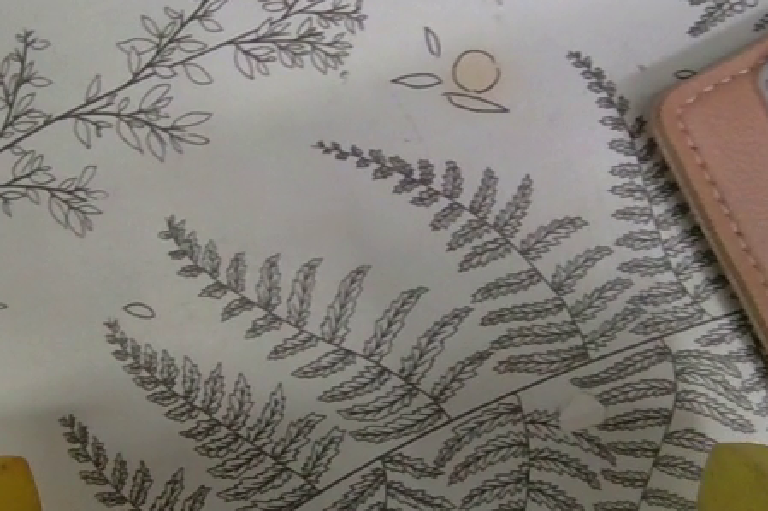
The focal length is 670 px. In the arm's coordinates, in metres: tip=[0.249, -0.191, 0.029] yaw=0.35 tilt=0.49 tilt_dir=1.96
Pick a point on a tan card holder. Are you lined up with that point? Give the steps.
Tan card holder: at (753, 170)
Spot straight below the gripper: (369, 452)
Offset right in the picture: about 0.060 m
Offset up in the picture: about 0.044 m
Picture right, in the arm's axes = (cos(yaw), sin(yaw)) = (cos(0.35), sin(0.35)) = (0.939, 0.343)
Picture up, in the arm's axes = (-sin(yaw), cos(yaw)) = (-0.343, 0.939)
Move = offset right * picture right + offset up * picture up = 0.060 * (0.939, 0.343) + 0.044 * (-0.343, 0.939) = (0.041, 0.062) m
New position = tip + move = (0.249, -0.191) + (0.041, 0.062) = (0.290, -0.129) m
Length of the move = sqrt(0.041^2 + 0.062^2) = 0.074 m
Lined up (within 0.02 m)? 0.074 >= 0.02, so no
